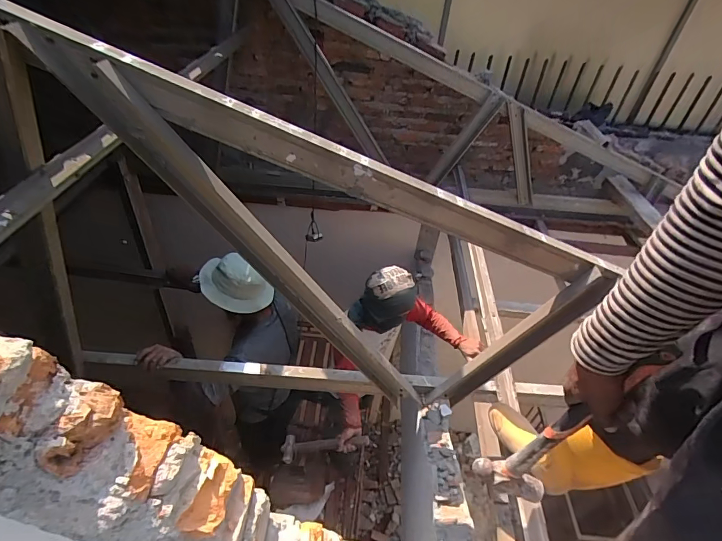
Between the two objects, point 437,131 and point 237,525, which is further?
point 437,131

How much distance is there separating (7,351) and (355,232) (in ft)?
7.080

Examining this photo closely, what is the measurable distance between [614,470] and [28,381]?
1020mm

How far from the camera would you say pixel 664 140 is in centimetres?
229.1

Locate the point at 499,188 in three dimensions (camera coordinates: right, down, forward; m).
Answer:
(0.828, -0.491, 2.358)

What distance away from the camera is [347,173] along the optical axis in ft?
2.588

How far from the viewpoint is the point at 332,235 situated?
241.1 centimetres

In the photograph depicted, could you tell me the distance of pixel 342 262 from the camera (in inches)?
96.85

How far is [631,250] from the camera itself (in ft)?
7.456

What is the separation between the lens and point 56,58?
25.22 inches

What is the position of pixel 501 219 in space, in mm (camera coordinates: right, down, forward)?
(305, -111, 861)

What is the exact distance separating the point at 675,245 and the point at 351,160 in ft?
1.783

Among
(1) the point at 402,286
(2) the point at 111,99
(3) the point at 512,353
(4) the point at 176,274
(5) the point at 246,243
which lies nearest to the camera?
(2) the point at 111,99

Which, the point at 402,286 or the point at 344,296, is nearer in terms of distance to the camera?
the point at 402,286

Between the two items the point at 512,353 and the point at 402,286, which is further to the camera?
the point at 402,286

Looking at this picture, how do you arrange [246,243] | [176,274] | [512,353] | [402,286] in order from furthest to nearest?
1. [176,274]
2. [402,286]
3. [512,353]
4. [246,243]

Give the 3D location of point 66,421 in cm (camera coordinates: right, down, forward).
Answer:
(-29.9, 15.3, 40.1)

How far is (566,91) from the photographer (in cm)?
217.3

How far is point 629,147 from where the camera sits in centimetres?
226.6

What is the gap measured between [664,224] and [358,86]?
2003mm

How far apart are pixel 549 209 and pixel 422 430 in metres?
1.499

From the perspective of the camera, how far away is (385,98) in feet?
7.108

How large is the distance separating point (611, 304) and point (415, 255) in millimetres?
2273
